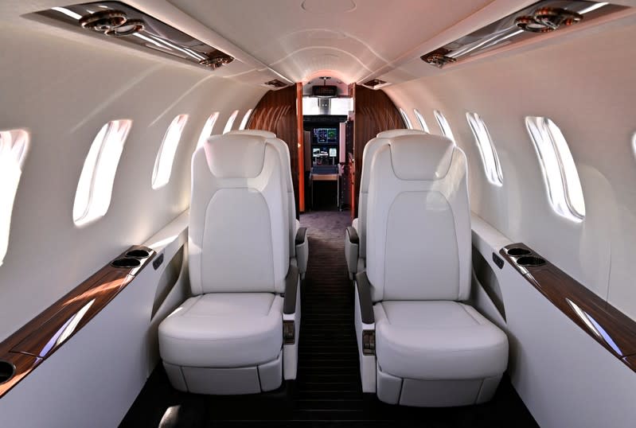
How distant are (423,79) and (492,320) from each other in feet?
8.26

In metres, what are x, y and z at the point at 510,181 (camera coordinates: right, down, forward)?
(1.53, -0.26, 3.67)

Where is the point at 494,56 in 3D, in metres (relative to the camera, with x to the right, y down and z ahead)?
(0.94, -0.83, 2.46)

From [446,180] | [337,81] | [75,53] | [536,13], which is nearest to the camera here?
[536,13]

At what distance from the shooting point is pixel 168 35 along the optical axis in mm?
2102

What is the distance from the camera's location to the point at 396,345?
257cm

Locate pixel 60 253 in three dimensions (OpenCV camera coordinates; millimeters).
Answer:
(-1345, 206, 2420)

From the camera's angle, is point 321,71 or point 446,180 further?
point 321,71

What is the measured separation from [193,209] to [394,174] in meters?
1.39

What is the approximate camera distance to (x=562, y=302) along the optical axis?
239 centimetres

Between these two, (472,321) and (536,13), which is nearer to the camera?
(536,13)

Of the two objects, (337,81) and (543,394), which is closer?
(543,394)

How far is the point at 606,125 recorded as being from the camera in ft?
6.75

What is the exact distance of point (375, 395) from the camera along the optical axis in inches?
110

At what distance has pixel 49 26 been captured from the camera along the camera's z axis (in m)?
1.54

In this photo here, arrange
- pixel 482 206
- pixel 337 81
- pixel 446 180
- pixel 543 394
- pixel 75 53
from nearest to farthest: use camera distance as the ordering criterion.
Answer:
pixel 75 53, pixel 543 394, pixel 446 180, pixel 482 206, pixel 337 81

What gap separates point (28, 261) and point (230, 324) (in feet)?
3.61

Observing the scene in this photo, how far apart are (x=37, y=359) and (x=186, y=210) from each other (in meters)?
3.24

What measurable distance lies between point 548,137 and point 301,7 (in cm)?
182

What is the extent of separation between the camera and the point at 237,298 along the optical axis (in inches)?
124

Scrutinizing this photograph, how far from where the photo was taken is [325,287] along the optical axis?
5.02 meters

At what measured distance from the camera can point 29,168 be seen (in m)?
2.05

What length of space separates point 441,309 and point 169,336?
5.52ft
